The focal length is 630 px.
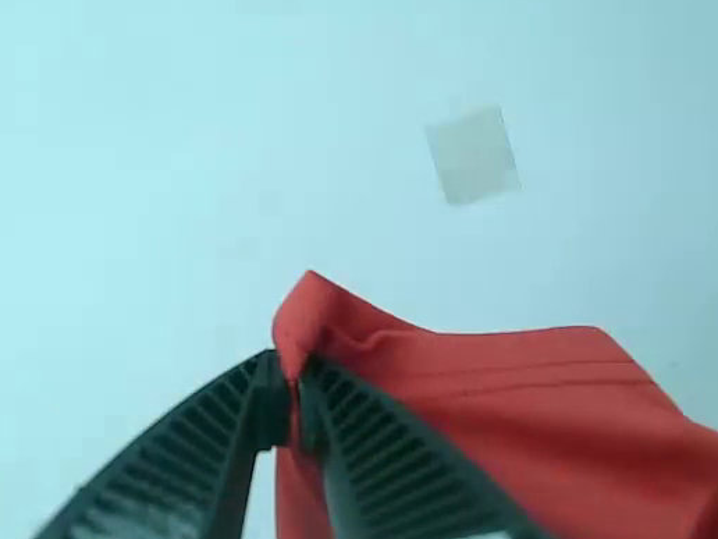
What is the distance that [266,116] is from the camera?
0.495 meters

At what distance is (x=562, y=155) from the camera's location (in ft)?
1.705

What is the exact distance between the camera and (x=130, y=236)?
19.15 inches

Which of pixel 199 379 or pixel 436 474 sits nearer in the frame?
pixel 436 474

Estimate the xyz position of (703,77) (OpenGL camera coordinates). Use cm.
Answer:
(27.5, 15.4, -51.8)

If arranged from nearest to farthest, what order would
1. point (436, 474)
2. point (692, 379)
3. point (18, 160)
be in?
1. point (436, 474)
2. point (18, 160)
3. point (692, 379)

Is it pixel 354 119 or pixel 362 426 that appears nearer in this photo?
pixel 362 426

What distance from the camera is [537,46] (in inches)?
19.89

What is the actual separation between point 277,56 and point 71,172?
186 millimetres

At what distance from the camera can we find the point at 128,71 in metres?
0.484

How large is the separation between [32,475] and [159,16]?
38.1 centimetres

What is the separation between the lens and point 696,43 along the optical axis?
0.513 meters

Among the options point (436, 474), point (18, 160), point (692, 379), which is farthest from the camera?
point (692, 379)

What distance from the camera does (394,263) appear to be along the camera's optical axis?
502 millimetres

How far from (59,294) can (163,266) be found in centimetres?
8.5

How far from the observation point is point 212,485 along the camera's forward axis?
92mm

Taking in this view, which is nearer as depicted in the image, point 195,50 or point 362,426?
point 362,426

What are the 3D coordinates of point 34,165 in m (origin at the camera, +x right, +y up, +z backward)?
(-0.255, 0.082, -0.480)

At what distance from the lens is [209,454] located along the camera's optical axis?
98 millimetres

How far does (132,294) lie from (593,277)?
36.8 centimetres

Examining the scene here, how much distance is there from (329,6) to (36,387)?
0.380 m

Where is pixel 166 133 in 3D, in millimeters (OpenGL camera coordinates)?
(-152, 108, -487)

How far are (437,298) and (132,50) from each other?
31.1 centimetres
